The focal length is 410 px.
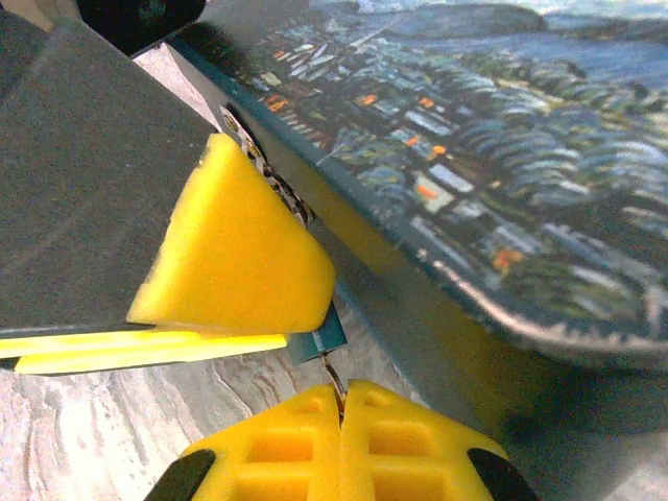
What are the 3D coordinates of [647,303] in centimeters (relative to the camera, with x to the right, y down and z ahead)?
(3.2, 0.5, 4.1)

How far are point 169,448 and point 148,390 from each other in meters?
0.028

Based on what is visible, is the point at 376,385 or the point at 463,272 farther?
the point at 376,385

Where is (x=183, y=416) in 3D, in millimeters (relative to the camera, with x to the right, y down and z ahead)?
(-58, 64, 155)

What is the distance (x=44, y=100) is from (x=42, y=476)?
6.71 inches

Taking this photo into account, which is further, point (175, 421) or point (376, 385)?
point (175, 421)

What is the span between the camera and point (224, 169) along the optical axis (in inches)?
2.38

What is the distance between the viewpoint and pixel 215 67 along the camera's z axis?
10.5cm

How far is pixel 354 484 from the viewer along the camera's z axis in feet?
0.182

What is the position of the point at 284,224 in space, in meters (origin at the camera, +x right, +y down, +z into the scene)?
(-0.009, -0.004, 0.073)

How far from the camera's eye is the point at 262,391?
5.95 inches

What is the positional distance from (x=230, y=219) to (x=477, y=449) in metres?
0.052

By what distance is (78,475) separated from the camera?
0.152 metres

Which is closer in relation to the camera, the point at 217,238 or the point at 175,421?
the point at 217,238

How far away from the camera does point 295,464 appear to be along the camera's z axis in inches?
2.37

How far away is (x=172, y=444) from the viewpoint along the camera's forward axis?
5.87 inches

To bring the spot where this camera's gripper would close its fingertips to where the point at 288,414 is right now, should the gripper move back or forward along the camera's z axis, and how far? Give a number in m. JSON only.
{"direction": "back", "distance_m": 0.018}

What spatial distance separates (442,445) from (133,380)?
0.491 ft

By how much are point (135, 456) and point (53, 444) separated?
0.042 metres

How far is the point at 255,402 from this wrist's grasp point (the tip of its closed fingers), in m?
0.067

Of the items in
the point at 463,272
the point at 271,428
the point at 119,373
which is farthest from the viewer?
the point at 119,373

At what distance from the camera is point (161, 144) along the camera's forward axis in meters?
0.055

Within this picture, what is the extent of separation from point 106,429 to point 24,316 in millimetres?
146

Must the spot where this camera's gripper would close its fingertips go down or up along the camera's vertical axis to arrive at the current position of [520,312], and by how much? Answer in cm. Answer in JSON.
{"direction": "up", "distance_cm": 2.9}

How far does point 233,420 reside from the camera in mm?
148

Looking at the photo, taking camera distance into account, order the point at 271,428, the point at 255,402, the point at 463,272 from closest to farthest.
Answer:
the point at 463,272, the point at 271,428, the point at 255,402

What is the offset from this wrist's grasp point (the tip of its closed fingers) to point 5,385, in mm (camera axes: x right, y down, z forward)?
(-157, 28, 97)
